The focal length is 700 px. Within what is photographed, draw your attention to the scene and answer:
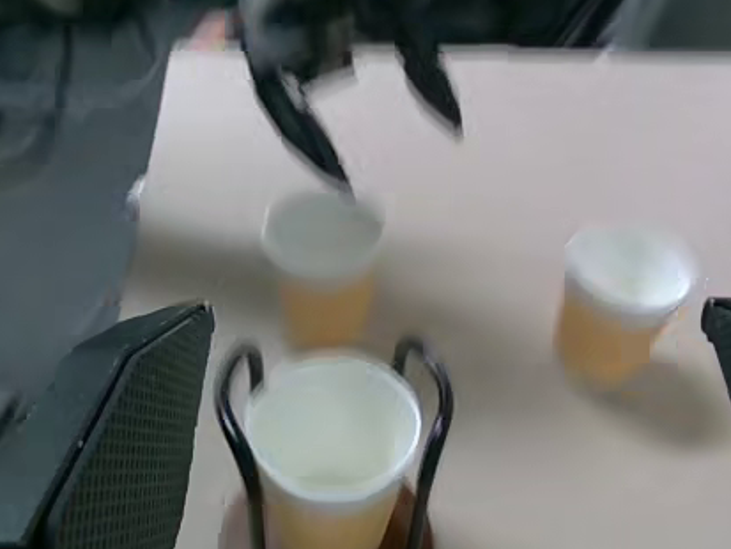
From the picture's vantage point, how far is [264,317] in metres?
0.467

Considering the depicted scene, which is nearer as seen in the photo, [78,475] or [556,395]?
[78,475]

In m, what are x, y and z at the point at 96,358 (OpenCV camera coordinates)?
(-0.030, 0.009, 0.079)

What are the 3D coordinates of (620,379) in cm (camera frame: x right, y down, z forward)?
(15.9, 6.6, 43.2)

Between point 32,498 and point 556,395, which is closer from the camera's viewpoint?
point 32,498

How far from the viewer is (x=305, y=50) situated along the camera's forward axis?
36.4 centimetres

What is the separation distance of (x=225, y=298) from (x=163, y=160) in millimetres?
188

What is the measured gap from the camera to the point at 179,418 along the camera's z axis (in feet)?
0.298

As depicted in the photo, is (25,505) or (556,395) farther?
(556,395)

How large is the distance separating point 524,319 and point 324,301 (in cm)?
14.6

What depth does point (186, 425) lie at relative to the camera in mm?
94

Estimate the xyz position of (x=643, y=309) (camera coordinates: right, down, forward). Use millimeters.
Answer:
(154, 19, 382)

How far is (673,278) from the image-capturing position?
1.296 feet

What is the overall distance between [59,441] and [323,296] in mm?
347

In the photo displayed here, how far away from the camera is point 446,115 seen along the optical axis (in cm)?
38.6

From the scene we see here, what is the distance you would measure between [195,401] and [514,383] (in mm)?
360

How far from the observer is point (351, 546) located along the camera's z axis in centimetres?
30.8

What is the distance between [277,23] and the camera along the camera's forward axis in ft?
1.194

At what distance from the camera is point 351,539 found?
301 millimetres

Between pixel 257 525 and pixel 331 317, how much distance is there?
17.8 cm

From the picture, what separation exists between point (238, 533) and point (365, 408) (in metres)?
0.098
